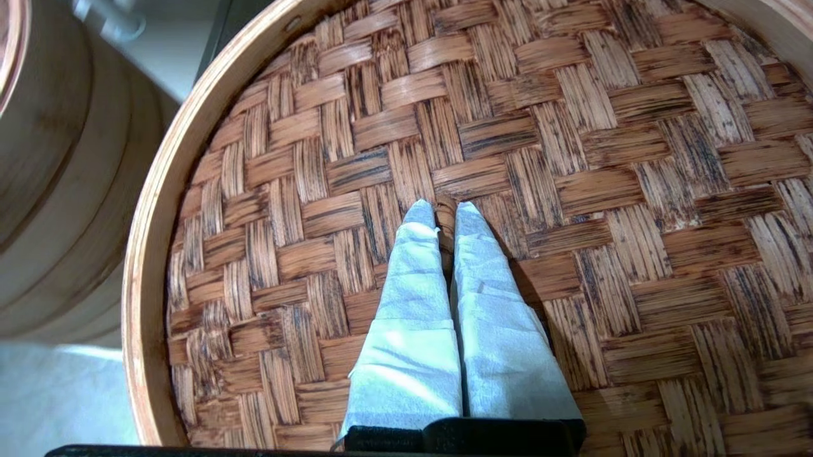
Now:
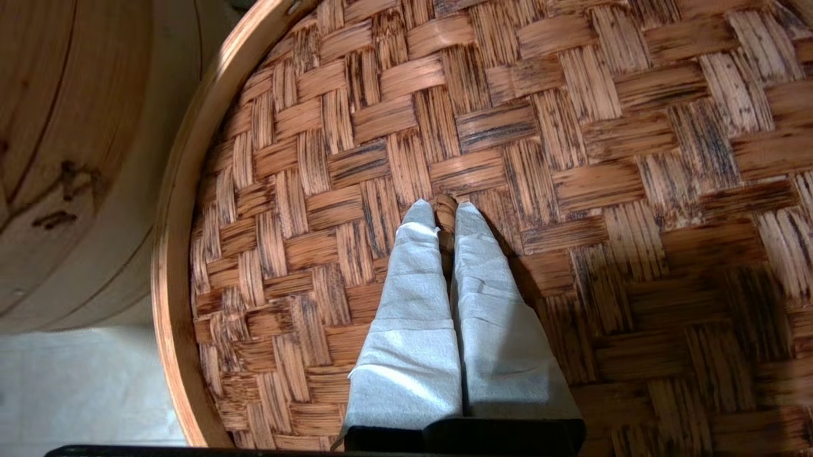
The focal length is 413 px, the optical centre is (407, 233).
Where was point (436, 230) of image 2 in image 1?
moved
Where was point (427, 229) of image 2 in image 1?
moved
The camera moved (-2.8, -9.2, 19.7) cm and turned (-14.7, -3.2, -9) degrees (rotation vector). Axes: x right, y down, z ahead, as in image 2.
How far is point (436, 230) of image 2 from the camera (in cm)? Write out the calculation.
Match in image 1: it moved, so can't triangulate
Depth by eye: about 11.4 cm
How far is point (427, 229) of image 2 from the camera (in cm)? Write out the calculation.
Match in image 1: it moved, so can't triangulate
Depth by eye: about 11.3 cm
